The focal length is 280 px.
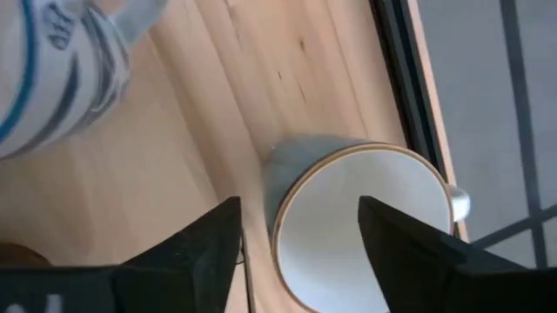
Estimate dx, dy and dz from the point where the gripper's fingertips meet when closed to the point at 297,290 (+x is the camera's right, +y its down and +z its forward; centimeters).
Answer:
(0.1, 5.2, 4.0)

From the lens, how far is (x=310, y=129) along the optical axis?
0.253 meters

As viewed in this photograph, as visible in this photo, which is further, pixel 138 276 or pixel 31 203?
pixel 31 203

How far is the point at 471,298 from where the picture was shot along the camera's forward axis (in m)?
0.052

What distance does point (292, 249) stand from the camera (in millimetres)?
145

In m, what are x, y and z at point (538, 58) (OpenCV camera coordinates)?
(1.134, -0.429, 1.210)

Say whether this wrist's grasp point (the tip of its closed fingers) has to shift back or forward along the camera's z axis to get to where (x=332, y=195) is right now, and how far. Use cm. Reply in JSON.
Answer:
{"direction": "forward", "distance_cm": 3.4}

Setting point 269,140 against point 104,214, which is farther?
point 269,140

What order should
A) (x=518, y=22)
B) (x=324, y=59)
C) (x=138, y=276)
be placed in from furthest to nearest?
(x=518, y=22) > (x=324, y=59) > (x=138, y=276)

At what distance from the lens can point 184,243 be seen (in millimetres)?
70

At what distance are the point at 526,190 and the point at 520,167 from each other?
0.420 feet

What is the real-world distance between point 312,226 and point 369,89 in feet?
0.533

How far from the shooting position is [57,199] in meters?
0.196

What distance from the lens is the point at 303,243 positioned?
0.481ft

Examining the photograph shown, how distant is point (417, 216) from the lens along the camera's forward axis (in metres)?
0.162

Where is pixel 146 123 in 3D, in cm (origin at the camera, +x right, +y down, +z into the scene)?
(-9.1, -2.4, 19.8)

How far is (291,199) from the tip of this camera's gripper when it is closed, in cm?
3.2

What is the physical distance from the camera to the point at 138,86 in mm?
193

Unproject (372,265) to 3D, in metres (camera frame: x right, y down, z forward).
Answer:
(0.032, 0.036, 0.094)

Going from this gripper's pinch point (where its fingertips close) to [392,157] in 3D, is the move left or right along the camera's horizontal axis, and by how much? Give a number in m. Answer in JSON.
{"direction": "right", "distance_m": 0.049}

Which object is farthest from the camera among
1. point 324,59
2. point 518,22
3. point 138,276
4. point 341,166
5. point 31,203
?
point 518,22

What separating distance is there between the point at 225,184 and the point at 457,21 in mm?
1310

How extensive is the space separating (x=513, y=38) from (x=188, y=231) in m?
1.586

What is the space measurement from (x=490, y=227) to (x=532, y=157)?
375 mm

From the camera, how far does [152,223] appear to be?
21.1 cm

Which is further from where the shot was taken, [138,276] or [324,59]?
[324,59]

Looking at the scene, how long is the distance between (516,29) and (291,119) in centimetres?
143.8
